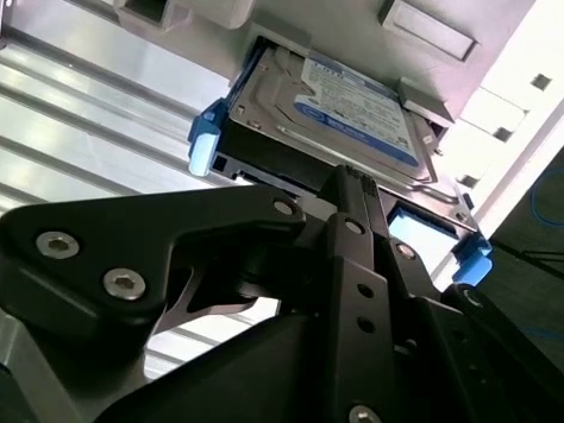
If I'm looking through this camera, how far away is the disk located at (339, 121)?
1. 10.7 centimetres
2. 19.8 centimetres
3. 36.5 centimetres
2
If I'm looking through this camera, how far away is the surface at (202, 105)?
1. 18.9 centimetres
2. 32.0 centimetres
2
What's the z-distance of the surface at (306, 284) from the camera?
1. 10.9 centimetres
2. 18.5 centimetres
1
Range to the surface at (377, 165)?
1. 17.8 centimetres
2. 3.8 centimetres
3. 8.2 centimetres
1
what is distance of the surface at (273, 376) to the camera
1. 4.8 centimetres
2. 7.4 centimetres
3. 2.0 centimetres
4. 3.1 centimetres
2
